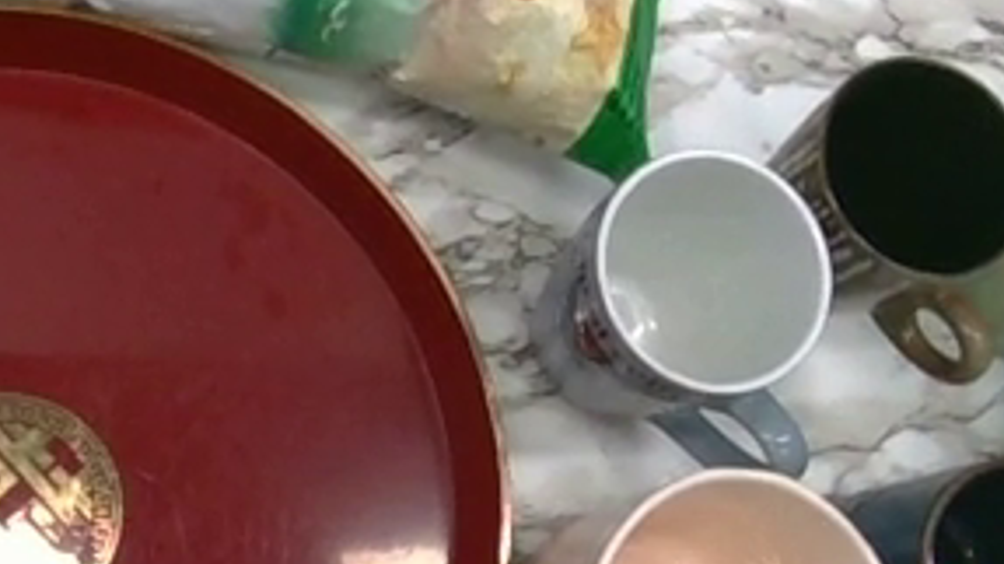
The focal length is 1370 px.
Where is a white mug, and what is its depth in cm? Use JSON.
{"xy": [687, 299], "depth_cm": 42.4}
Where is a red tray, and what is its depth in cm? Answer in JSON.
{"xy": [1, 327], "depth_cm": 42.3}
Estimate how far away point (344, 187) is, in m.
0.43
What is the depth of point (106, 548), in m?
0.42
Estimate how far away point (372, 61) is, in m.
0.41
